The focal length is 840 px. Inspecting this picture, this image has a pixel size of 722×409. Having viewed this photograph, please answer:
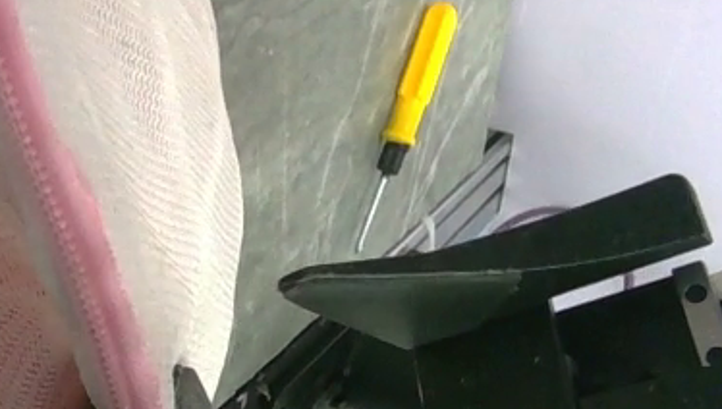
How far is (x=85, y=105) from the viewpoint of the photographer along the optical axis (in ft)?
0.369

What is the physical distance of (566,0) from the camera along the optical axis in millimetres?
685

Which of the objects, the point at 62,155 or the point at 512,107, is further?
the point at 512,107

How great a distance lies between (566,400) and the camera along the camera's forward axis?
10.55 inches

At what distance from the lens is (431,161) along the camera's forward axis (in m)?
0.590

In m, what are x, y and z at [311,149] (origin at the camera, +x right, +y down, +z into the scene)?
(-0.026, -0.027, 0.422)

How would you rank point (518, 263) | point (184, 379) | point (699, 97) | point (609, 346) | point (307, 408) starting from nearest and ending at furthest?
point (184, 379) → point (518, 263) → point (609, 346) → point (307, 408) → point (699, 97)

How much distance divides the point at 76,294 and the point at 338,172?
14.32 inches

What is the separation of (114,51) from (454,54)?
1.509 ft

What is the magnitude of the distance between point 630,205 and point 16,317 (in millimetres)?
203

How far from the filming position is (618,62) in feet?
2.259

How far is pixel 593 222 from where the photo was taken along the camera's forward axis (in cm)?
26.4

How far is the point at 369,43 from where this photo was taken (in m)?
0.445

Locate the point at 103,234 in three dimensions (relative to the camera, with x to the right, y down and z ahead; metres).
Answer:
(-0.032, 0.004, 0.099)

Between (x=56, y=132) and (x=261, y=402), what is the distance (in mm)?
363

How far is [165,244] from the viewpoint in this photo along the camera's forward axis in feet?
0.417

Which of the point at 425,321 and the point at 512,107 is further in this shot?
the point at 512,107

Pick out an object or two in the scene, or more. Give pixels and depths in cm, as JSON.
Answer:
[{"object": "pink zipper", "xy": [82, 232], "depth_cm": 9.6}]
